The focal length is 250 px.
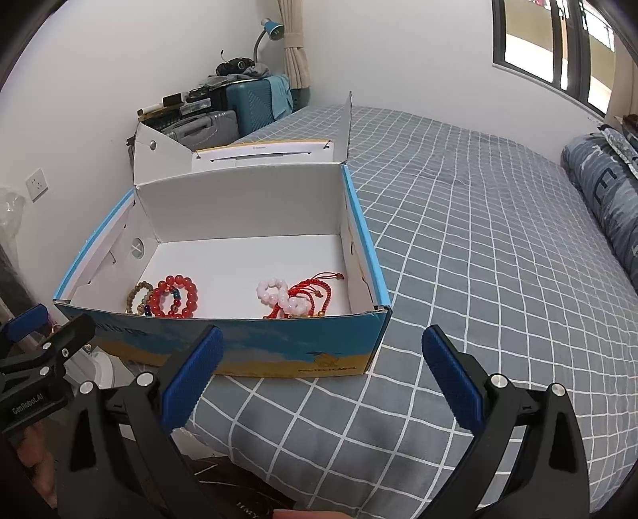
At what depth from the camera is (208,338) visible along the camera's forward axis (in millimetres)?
91

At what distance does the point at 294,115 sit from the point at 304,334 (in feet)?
3.857

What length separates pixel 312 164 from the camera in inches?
12.11

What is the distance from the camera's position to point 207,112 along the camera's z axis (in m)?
0.829

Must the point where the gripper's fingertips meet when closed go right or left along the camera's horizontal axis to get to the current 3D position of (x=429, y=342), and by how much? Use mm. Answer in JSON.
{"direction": "right", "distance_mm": 45}

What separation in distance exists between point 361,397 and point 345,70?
4.528 feet

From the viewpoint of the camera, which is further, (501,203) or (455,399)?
(501,203)

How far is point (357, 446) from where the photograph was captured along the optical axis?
16.9cm

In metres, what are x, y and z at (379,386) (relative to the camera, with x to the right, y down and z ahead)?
(0.053, 0.124, 0.216)

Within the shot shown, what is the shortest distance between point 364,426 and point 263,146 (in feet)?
1.828

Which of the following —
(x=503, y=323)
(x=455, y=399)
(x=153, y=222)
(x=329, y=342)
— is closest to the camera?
(x=455, y=399)

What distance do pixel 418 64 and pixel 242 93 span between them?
2.729 feet

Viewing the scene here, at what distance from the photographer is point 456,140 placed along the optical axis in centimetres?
84.4

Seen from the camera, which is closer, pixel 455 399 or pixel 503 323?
pixel 455 399

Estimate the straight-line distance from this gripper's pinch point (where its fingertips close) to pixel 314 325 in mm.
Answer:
25

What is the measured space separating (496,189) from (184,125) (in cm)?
110.3

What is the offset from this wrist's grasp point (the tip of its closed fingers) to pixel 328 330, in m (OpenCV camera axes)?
(0.001, 0.010, 0.028)

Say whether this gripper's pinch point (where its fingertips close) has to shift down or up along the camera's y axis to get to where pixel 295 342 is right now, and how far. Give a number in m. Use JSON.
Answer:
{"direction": "down", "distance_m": 0.022}

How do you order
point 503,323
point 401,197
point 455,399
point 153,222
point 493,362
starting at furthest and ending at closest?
point 401,197
point 153,222
point 503,323
point 493,362
point 455,399

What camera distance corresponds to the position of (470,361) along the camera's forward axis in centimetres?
7.5

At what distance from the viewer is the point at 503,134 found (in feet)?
2.752

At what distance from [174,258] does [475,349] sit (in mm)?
449

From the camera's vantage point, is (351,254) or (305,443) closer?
(305,443)

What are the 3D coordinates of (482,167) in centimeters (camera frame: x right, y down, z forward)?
(56.1, -33.0, 70.3)

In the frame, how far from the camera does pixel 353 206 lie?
0.239m

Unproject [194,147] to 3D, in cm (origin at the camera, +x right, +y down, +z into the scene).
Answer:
(-49.6, -42.7, 76.4)

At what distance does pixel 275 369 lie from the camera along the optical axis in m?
0.205
